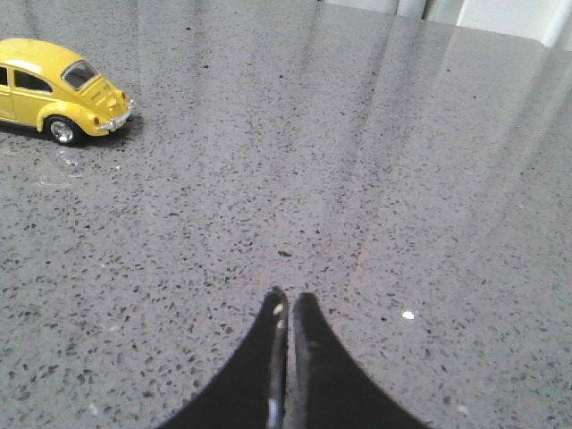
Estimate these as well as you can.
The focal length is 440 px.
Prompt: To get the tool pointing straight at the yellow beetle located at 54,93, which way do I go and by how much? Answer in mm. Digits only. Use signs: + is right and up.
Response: (-125, +44)

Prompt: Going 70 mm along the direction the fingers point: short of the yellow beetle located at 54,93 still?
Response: Yes.

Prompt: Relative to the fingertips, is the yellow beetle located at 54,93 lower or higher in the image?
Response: Higher.

